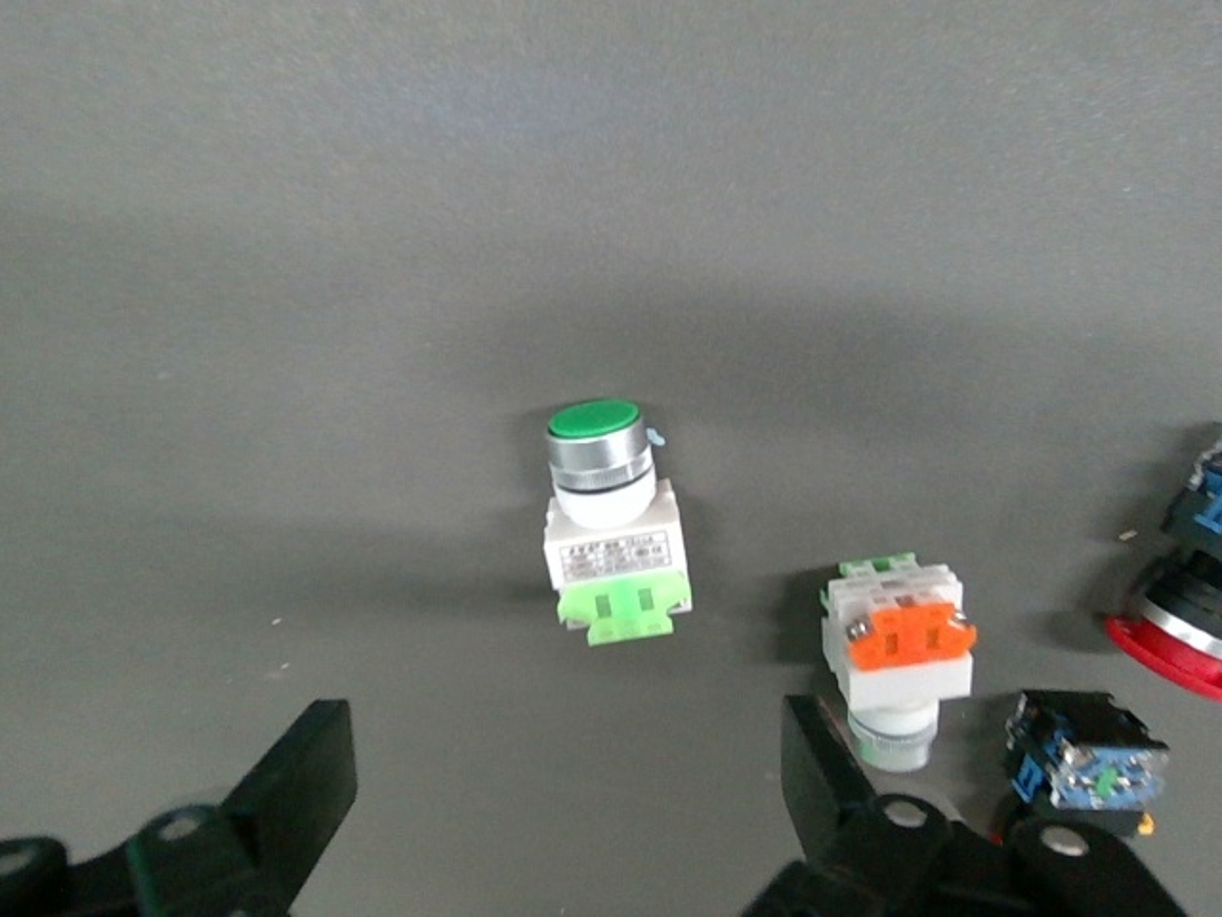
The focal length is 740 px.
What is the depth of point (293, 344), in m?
0.199
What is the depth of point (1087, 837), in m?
0.096
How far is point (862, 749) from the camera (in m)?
0.235
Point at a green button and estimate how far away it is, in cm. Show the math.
Position in the image: (592, 419)
Opposite edges: (551, 426), (638, 411)
Size in pixels = sqrt((638 - 551)^2 + (426 - 411)^2) = 88 px
Real size ≈ 2.3 cm
Depth = focal length * real size / size in pixels = 740 * 2.3 / 88 = 19.3 cm
